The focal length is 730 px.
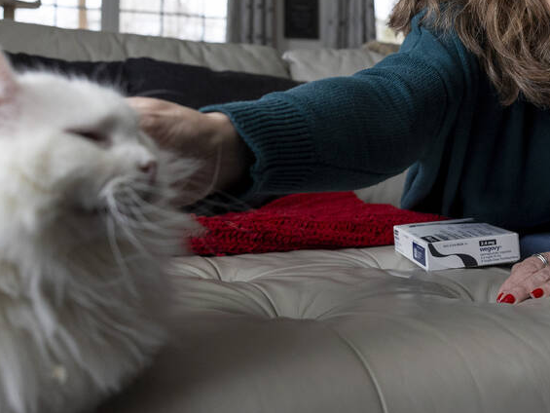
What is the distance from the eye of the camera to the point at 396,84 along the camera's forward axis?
2.92 ft

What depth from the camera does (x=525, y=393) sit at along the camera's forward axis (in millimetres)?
758

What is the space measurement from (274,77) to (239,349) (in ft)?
4.36

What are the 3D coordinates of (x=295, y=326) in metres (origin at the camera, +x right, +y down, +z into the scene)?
(0.02, 0.13, 0.83)

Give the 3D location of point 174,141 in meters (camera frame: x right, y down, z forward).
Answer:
(-0.09, -0.06, 0.64)

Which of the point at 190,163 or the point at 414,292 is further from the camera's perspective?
the point at 414,292

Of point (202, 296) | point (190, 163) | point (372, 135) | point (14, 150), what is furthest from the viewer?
point (202, 296)

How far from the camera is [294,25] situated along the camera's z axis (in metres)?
5.14

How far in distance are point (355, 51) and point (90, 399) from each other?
2133 millimetres

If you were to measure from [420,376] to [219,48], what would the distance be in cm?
178

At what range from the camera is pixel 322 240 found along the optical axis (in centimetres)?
146

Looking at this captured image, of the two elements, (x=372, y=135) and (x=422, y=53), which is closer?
(x=372, y=135)

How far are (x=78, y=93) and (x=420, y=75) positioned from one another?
565 mm

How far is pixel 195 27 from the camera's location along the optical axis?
5.16 m

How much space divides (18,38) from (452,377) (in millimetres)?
1689

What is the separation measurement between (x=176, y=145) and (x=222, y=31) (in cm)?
468

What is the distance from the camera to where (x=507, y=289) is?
103 centimetres

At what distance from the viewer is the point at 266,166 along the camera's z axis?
0.71 meters

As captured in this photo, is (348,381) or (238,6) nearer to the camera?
(348,381)

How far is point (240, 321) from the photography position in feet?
2.79

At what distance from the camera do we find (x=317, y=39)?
5.21 meters

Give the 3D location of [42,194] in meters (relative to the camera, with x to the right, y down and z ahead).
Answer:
(-0.14, -0.01, 0.47)

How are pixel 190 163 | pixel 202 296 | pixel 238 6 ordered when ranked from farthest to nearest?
pixel 238 6 → pixel 202 296 → pixel 190 163
